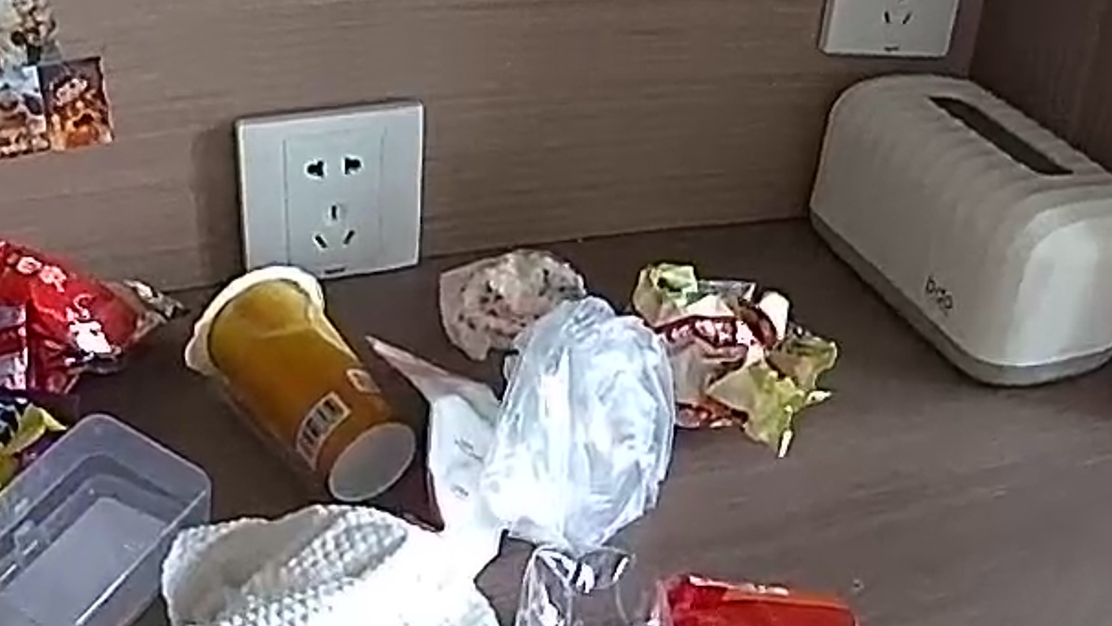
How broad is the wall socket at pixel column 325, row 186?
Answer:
8.5 cm.
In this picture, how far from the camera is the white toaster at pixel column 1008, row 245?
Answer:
44.7 cm.
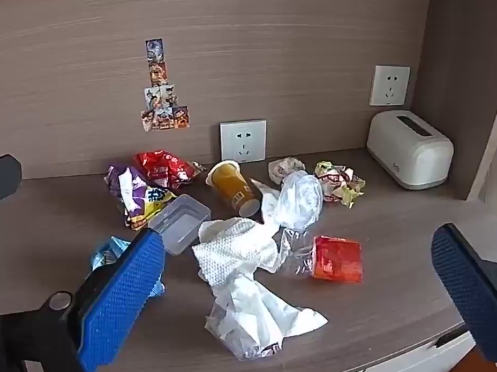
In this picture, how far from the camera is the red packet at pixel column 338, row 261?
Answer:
37.0 cm.
